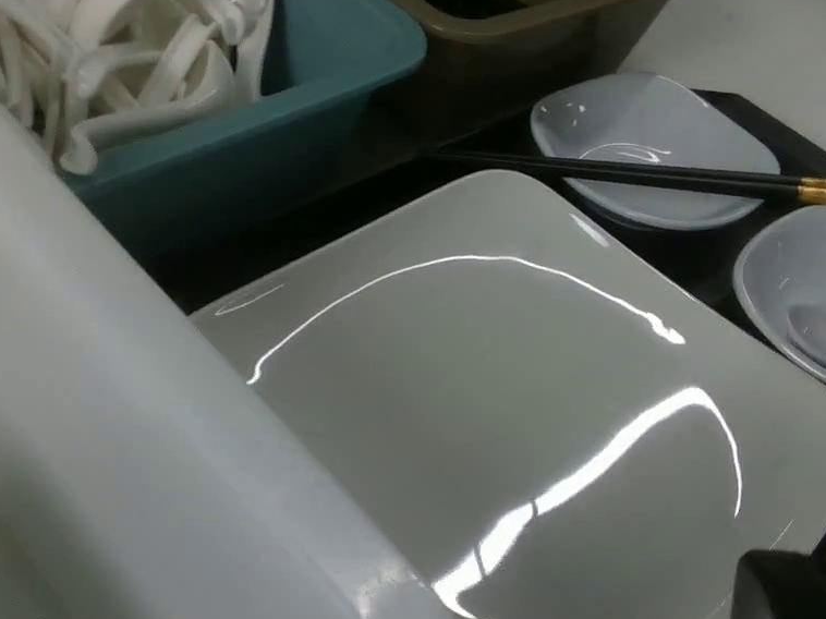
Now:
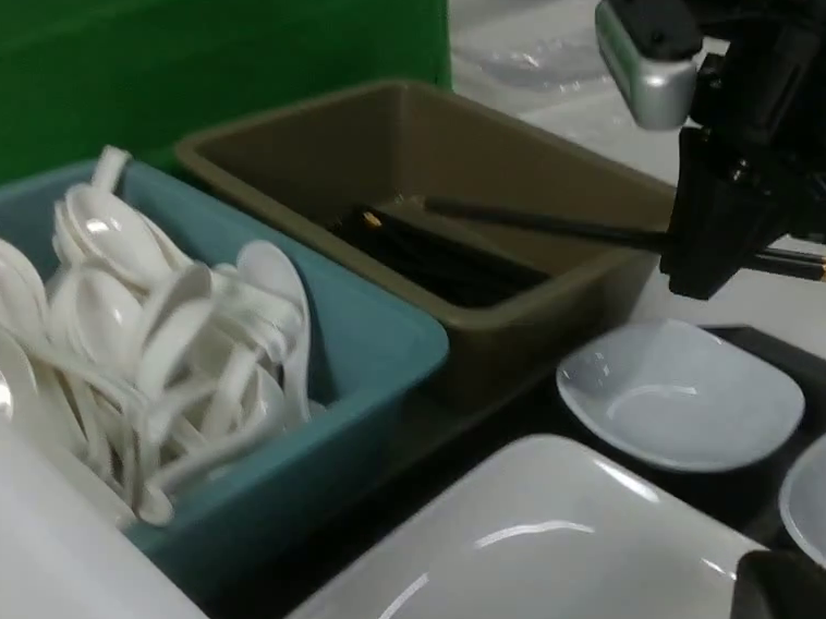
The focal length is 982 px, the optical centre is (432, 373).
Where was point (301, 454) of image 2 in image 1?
[247, 133]
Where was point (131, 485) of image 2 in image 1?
[53, 136]
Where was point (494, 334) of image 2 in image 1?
[475, 52]
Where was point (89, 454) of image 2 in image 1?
[10, 99]
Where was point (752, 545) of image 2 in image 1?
[701, 307]
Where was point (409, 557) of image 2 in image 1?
[349, 267]
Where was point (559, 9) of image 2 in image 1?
out of view
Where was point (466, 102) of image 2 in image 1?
out of view
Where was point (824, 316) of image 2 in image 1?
[813, 101]
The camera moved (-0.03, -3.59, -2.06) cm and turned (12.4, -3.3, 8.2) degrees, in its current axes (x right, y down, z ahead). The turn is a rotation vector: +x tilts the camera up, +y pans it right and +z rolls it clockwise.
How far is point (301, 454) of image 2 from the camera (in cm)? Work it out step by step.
Same point in image 1: (247, 133)
Lens distortion: small
With the camera's turn undone = (247, 133) rotated by (-12.4, 3.3, -8.2) degrees = (293, 374)
Shift in y = 374 - 454 = -80 px
Pixels from centre = 374 - 373 = 1 px
Depth = (focal length · move down - pixels from centre · move ahead) / shift = (982 · (-3.59) - 1 · (-2.06)) / (-80) = (-3525.38 - (-2.06)) / (-80) = -3523.32 / (-80) = 44.0 cm
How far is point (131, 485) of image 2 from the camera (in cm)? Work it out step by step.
Same point in image 1: (53, 136)
Lens distortion: small
With the camera's turn undone = (53, 136) rotated by (-12.4, 3.3, -8.2) degrees = (110, 405)
Shift in y = 405 - 485 = -80 px
Pixels from centre = 405 - 373 = 32 px
Depth = (focal length · move down - pixels from centre · move ahead) / shift = (982 · (-3.59) - 32 · (-2.06)) / (-80) = (-3525.38 - (-65.92)) / (-80) = -3459.46 / (-80) = 43.2 cm
